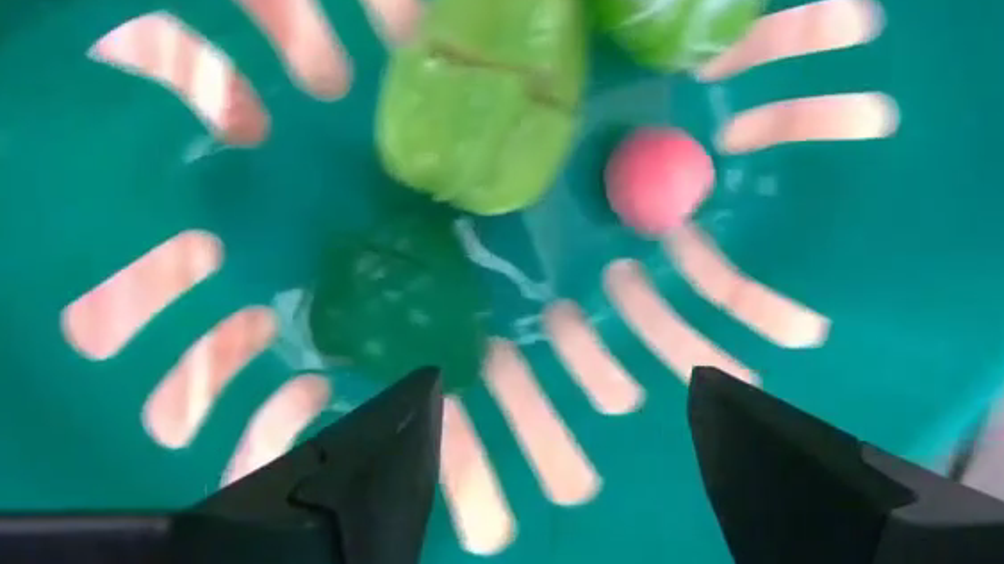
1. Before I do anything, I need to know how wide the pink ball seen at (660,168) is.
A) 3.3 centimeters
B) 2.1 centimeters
A
